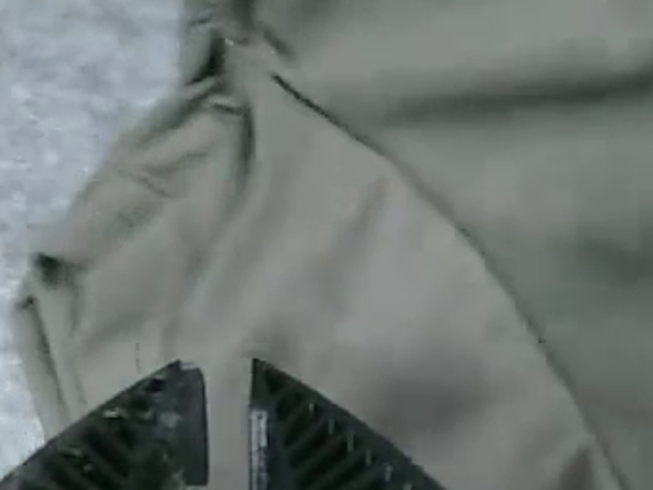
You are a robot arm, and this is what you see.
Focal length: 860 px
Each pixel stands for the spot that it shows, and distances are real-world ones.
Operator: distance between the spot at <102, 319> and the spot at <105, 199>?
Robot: About 2.2 centimetres apart.
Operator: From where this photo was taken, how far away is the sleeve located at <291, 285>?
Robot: The depth is 15.9 centimetres.
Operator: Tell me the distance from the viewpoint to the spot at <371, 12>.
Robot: The spot at <371, 12> sits about 15.3 centimetres away.
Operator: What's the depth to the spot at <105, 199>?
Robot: Close to 15.0 centimetres.
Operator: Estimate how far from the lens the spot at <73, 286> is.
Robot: Looks like 15.3 centimetres.
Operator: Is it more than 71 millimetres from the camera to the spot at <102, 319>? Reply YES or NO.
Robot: YES
